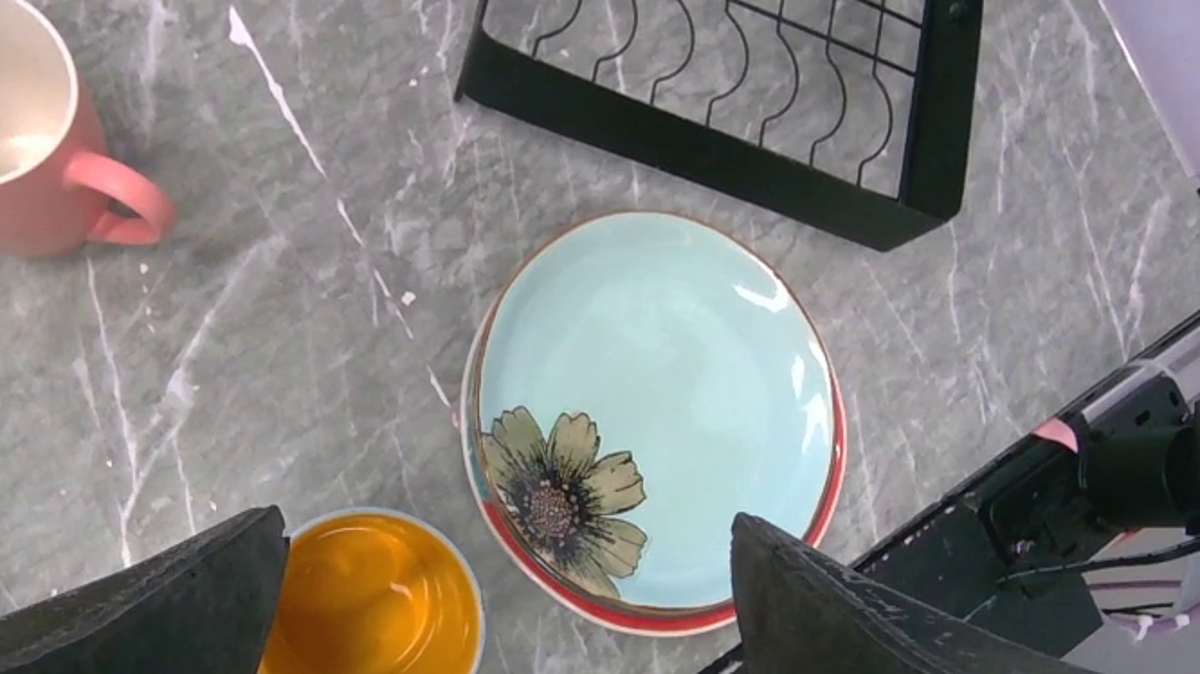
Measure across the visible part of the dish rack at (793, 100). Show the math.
Real size ≈ 25.6 cm
Edge pixels: (536, 125), (970, 125)
Apparent size = 970 − 536 = 434 px
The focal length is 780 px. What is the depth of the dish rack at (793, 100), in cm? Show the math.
Distance = focal length × real size ÷ apparent size = 780 × 25.6 ÷ 434 = 46.0 cm
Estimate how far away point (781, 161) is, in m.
0.399
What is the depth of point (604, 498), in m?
0.385
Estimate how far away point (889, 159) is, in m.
0.511
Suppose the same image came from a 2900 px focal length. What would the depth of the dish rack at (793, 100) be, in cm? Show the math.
Distance = focal length × real size ÷ apparent size = 2900 × 25.6 ÷ 434 = 171.1 cm
